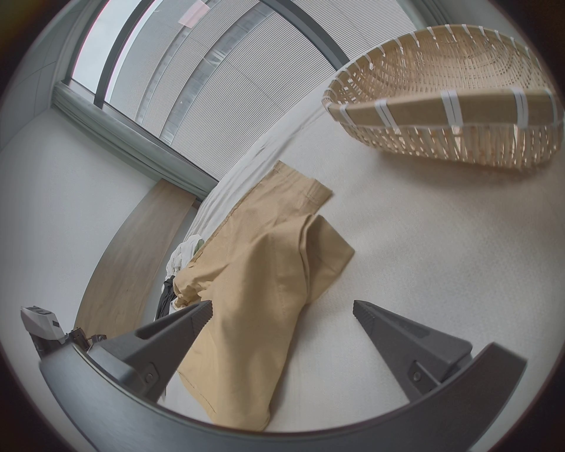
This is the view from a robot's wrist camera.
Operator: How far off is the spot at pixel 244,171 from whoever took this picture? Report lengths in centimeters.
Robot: It's about 58.9 centimeters away.
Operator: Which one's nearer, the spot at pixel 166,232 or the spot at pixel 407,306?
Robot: Looks like the spot at pixel 407,306.
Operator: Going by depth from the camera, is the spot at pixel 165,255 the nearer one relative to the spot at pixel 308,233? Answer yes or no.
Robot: No.
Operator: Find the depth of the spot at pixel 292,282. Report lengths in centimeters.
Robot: It's roughly 9.7 centimeters from the lens.
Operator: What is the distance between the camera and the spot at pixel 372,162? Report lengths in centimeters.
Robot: The camera is 13.9 centimeters from the spot at pixel 372,162.
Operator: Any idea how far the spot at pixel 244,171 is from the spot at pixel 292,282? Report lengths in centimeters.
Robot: About 57.9 centimeters.
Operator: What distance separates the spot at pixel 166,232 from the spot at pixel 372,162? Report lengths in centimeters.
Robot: About 131.4 centimeters.
